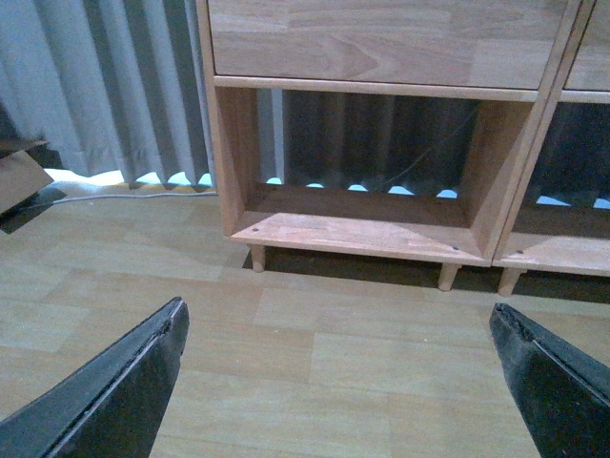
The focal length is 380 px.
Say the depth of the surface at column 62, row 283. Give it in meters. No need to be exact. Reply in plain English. The distance from the camera to the surface at column 62, row 283 is 0.90 m.
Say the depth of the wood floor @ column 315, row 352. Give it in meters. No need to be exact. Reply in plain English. The distance from the camera to the wood floor @ column 315, row 352 is 0.75 m.
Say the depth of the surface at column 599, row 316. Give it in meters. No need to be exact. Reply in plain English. The distance from the camera to the surface at column 599, row 316 is 0.77 m.
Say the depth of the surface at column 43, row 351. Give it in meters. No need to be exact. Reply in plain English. The distance from the camera to the surface at column 43, row 351 is 0.74 m.
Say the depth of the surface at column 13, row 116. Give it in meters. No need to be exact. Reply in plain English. The distance from the camera to the surface at column 13, row 116 is 1.13 m.
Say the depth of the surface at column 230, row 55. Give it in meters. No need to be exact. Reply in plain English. The distance from the camera to the surface at column 230, row 55 is 0.67 m.
